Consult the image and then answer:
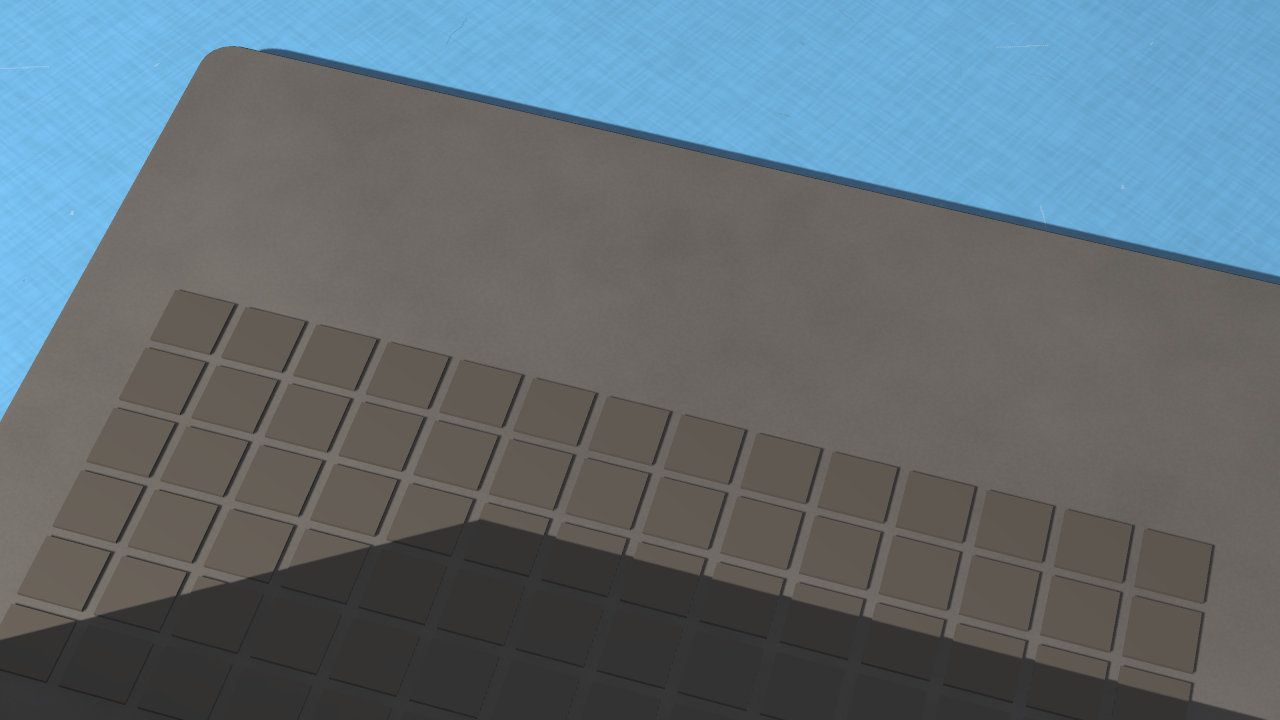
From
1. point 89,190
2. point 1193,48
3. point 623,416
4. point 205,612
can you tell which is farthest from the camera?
point 1193,48

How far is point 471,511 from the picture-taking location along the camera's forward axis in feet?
1.701

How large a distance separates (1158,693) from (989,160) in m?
0.172

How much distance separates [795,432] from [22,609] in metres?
0.186

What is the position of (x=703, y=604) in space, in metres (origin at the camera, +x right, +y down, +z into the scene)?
(0.015, 0.056, 0.505)

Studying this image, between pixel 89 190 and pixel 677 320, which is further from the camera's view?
pixel 89 190

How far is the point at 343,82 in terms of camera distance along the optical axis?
0.599m

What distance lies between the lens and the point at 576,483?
52.3cm

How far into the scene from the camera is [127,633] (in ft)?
1.631

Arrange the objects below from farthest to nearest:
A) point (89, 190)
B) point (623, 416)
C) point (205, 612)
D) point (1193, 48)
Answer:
point (1193, 48) > point (89, 190) > point (623, 416) > point (205, 612)

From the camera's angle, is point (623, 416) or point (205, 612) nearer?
point (205, 612)

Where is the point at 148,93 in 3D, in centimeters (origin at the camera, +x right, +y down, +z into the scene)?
(-13.7, -7.4, 61.1)

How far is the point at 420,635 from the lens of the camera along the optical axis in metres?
0.498

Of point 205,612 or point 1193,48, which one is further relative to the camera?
point 1193,48

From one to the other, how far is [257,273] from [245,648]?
10.8 cm

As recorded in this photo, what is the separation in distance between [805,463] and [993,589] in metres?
0.054

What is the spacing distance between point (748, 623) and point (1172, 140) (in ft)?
0.670

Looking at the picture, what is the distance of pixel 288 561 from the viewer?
0.509m

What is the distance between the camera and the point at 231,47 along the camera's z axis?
0.605 m

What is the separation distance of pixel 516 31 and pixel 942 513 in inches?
7.92

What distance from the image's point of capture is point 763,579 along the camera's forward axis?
50.8cm

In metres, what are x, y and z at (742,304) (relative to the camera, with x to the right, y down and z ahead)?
(0.026, -0.014, 0.557)

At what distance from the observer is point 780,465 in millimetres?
527
